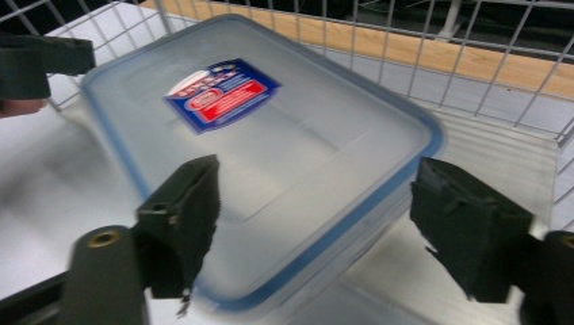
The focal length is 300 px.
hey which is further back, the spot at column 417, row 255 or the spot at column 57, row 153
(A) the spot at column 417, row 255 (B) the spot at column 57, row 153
B
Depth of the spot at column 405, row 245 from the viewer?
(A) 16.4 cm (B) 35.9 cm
A
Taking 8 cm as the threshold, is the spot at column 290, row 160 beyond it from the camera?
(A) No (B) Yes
B
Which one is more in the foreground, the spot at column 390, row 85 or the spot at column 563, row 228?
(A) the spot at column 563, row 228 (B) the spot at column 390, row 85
A
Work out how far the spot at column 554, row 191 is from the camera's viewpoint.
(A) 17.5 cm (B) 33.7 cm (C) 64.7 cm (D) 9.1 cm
A
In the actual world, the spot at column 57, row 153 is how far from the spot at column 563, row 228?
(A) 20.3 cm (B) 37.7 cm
B
